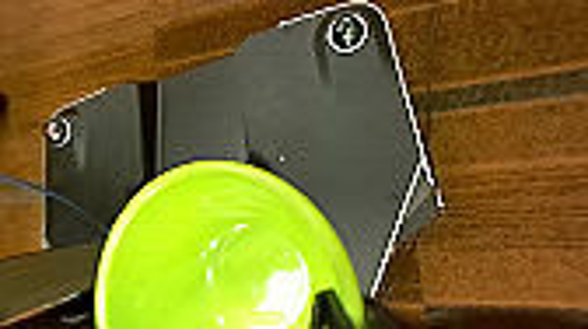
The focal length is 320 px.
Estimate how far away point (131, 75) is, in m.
0.883
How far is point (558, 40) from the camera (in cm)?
59.2
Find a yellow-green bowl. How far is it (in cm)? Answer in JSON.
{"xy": [218, 253], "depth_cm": 16.9}
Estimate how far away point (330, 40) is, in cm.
44.1
